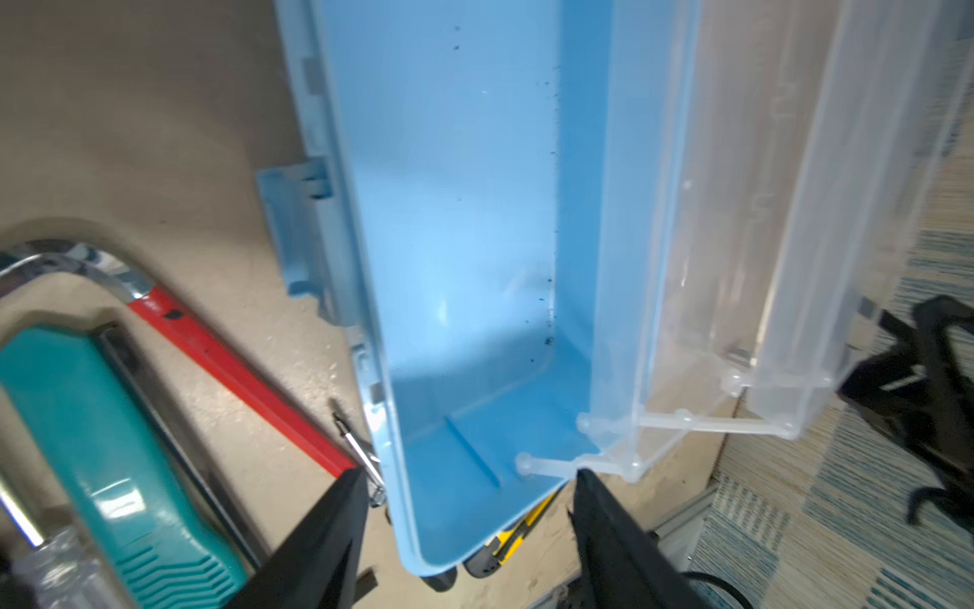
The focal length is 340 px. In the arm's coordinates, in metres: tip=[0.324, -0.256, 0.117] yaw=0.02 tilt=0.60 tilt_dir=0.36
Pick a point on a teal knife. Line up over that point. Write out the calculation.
Teal knife: at (106, 448)
Spot straight below the gripper: (359, 354)
Offset right in the picture: about -0.094 m
Offset up in the picture: about -0.010 m
Picture right, in the arm's axes = (cos(yaw), sin(yaw)) = (cos(0.02), sin(0.02)) = (1.000, 0.020)
Picture up, in the arm's axes = (-sin(yaw), cos(yaw)) = (-0.020, 1.000)
Move = offset right * picture right + offset up * picture up = -0.094 * (1.000, 0.020) + (-0.010) * (-0.020, 1.000) = (-0.094, -0.012) m
New position = tip + move = (0.324, -0.256) + (-0.094, -0.012) = (0.230, -0.268) m
Length of the move = sqrt((-0.094)^2 + (-0.012)^2) = 0.095 m
Lined up to begin with (within 0.02 m)? 0.095 >= 0.02, so no
